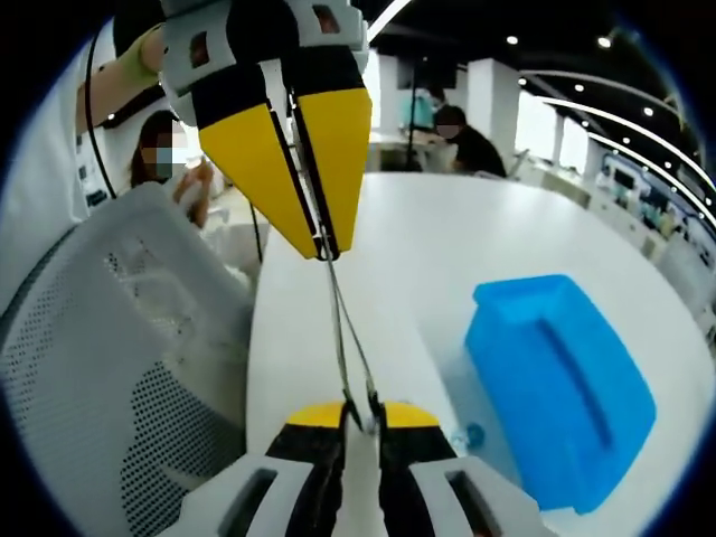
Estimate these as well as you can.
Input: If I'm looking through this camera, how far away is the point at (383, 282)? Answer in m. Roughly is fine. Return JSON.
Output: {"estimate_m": 0.24}
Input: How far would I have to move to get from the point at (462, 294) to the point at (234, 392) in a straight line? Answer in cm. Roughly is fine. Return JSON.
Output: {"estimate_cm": 23}
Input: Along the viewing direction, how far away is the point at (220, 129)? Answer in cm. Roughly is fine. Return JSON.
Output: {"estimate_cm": 4}
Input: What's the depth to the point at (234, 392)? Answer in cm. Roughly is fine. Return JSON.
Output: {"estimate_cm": 15}
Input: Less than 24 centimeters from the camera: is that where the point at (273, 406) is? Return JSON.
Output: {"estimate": true}
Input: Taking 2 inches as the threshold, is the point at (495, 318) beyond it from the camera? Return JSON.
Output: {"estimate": true}
